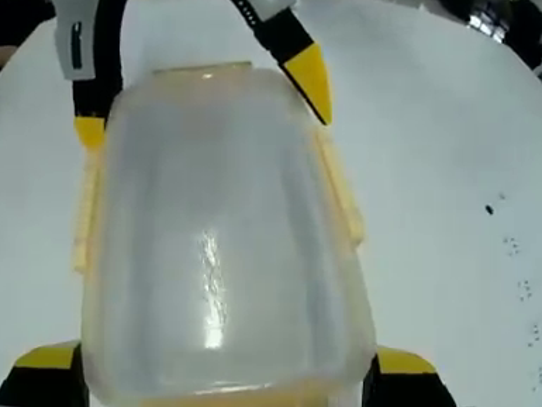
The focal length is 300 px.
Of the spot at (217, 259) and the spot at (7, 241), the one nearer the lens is the spot at (217, 259).
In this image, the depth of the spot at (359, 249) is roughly nineteen centimetres.
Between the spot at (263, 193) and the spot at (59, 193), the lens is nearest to the spot at (263, 193).
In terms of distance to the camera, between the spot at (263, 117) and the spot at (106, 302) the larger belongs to the spot at (263, 117).
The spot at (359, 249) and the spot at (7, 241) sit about twenty-six centimetres from each other.
